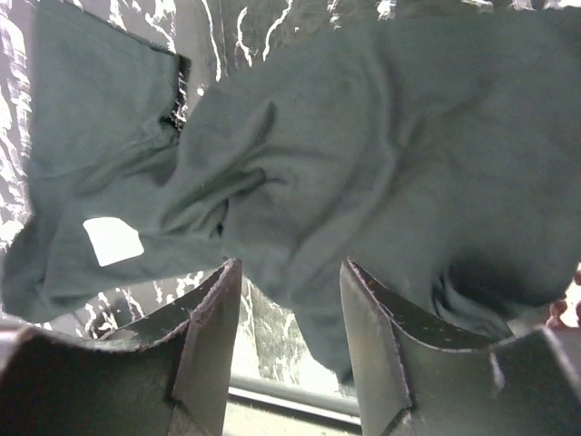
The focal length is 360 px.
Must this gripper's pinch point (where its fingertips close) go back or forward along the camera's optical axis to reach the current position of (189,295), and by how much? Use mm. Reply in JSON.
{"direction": "back", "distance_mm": 44}

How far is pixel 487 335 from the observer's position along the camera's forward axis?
263 mm

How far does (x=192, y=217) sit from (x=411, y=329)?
0.245 meters

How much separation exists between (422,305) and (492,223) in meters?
0.084

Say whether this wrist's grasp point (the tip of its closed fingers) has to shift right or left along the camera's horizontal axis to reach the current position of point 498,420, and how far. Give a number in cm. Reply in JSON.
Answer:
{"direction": "right", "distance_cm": 2.6}

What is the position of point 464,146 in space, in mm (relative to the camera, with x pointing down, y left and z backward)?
(-52, -117, -242)

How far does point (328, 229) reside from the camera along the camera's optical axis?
0.922 ft

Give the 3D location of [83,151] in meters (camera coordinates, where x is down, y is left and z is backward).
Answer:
(-0.070, 0.208, -0.349)

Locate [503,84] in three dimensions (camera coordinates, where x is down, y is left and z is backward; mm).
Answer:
(-87, -133, -224)

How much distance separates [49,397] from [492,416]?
52 mm

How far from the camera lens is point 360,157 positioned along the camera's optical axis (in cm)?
27.0

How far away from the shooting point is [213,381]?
0.098 m

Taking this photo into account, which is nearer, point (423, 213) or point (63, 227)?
point (423, 213)

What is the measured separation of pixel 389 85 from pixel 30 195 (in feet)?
1.334

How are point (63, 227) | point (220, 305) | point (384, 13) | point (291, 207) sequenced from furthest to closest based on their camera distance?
1. point (63, 227)
2. point (291, 207)
3. point (384, 13)
4. point (220, 305)

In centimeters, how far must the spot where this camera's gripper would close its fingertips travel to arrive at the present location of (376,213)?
14.7

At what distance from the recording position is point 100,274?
0.368 meters

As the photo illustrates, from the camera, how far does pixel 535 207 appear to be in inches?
9.35

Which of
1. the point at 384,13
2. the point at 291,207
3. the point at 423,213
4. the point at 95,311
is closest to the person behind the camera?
the point at 384,13

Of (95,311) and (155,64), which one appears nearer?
(155,64)

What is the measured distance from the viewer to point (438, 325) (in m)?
0.080

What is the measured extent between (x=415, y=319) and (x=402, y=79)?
205 mm

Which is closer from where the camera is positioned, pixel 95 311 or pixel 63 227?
pixel 63 227

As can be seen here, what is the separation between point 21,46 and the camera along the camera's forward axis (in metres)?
0.360

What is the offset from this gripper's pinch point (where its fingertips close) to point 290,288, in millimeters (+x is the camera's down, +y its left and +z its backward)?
(37, 1, -152)

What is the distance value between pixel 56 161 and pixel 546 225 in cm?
44.0

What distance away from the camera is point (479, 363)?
44 mm
